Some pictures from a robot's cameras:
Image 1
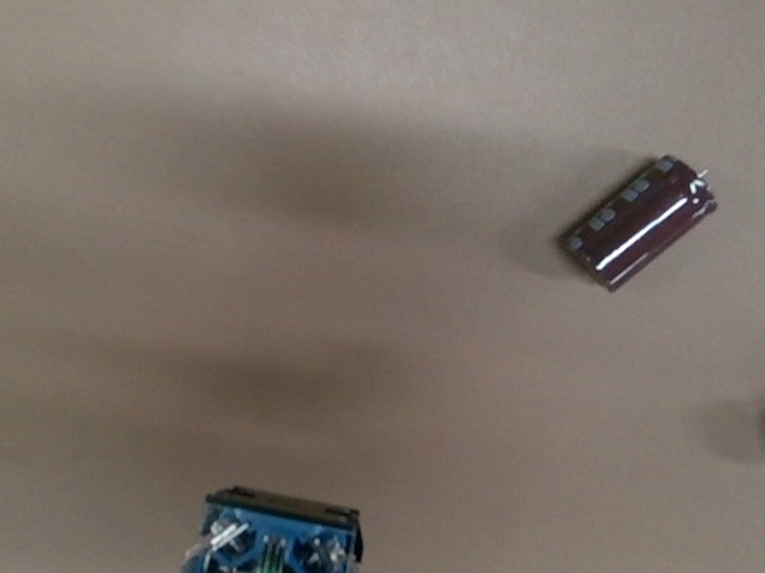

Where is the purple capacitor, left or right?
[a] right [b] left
a

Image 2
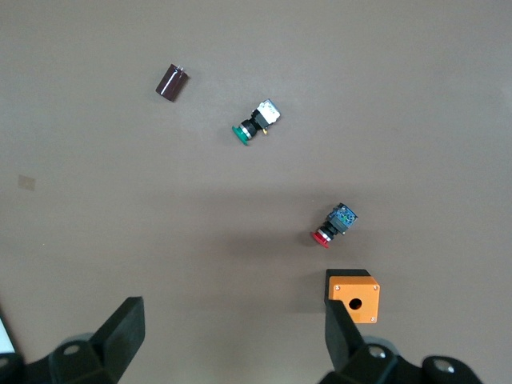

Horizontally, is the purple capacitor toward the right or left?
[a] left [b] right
a

